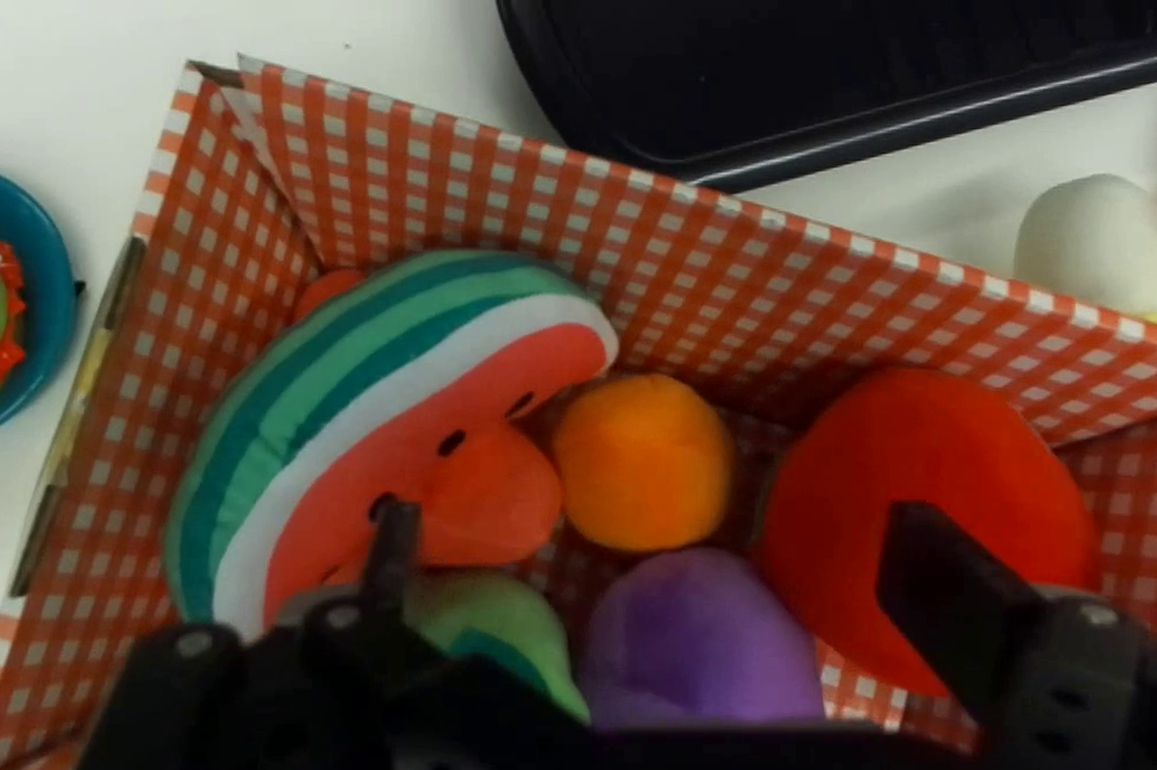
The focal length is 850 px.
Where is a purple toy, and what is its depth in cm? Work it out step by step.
Position in the image: (701, 640)
Endpoints: (584, 640), (809, 634)
Size in pixels = sqrt((809 - 584)**2 + (640 - 634)**2) = 225 px
Real size ~ 5.8 cm
Distance = focal length * real size / size in pixels = 850 * 5.8 / 225 = 21.9 cm
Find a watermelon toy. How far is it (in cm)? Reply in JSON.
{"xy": [269, 430], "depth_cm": 17.9}
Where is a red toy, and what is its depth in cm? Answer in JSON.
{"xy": [921, 465], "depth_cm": 19.8}
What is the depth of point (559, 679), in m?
0.205
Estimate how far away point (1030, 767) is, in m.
0.080
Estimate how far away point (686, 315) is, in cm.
23.8
